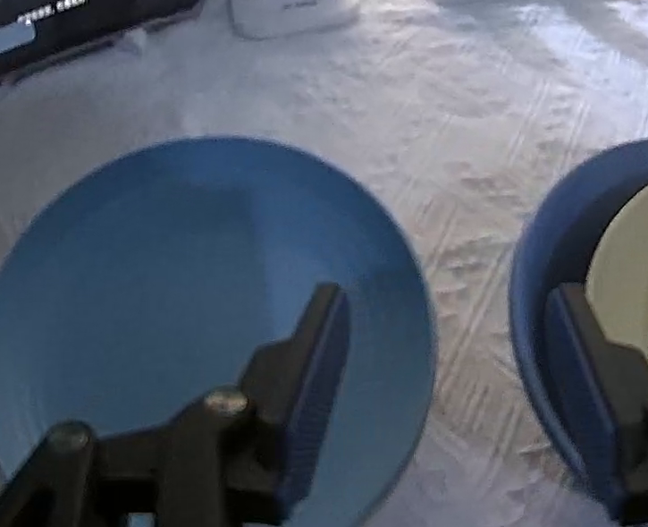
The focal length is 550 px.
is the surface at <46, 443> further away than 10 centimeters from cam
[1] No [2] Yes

[1] No

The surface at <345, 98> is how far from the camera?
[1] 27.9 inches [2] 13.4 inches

[2] 13.4 inches

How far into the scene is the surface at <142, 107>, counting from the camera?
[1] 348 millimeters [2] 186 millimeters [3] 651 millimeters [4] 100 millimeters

[1] 348 millimeters

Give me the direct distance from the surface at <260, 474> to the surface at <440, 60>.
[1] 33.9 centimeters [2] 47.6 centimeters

[1] 33.9 centimeters

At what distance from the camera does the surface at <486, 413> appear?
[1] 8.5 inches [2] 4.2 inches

[1] 8.5 inches

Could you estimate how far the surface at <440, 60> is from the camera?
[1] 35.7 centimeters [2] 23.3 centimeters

[1] 35.7 centimeters

